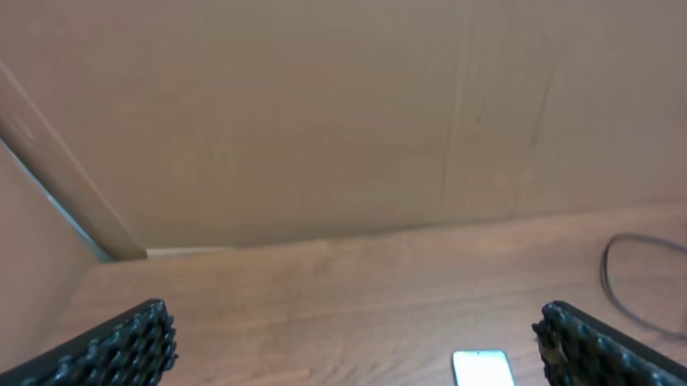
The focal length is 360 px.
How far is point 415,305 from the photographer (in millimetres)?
592

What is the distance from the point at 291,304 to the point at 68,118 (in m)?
0.48

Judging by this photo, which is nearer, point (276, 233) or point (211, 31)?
point (211, 31)

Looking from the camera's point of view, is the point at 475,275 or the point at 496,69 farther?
the point at 475,275

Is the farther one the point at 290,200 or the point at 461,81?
the point at 290,200

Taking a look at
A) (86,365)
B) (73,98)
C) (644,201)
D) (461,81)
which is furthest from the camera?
(644,201)

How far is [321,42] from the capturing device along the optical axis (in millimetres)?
490

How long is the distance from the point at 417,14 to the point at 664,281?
571 mm

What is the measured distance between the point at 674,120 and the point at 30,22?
969 millimetres

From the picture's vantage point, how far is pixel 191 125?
58.9cm

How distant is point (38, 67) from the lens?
529 mm

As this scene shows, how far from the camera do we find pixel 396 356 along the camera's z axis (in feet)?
1.75

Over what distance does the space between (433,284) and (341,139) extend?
0.29 m

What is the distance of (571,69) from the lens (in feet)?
1.68

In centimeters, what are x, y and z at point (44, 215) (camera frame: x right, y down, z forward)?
(-58.2, 4.4, 70.3)

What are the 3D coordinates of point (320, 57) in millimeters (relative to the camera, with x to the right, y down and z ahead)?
(-32, -189, 504)

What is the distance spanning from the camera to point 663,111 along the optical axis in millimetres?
564

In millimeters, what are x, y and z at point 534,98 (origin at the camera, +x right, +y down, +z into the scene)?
(290, -144, 542)

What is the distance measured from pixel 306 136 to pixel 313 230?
0.22m

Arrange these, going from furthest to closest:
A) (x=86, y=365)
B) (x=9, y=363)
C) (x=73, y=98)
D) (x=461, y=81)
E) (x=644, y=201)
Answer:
(x=644, y=201)
(x=9, y=363)
(x=73, y=98)
(x=461, y=81)
(x=86, y=365)

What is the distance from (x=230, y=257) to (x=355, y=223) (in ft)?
0.85

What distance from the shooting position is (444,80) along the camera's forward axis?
522 mm

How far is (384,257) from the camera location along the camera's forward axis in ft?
2.21
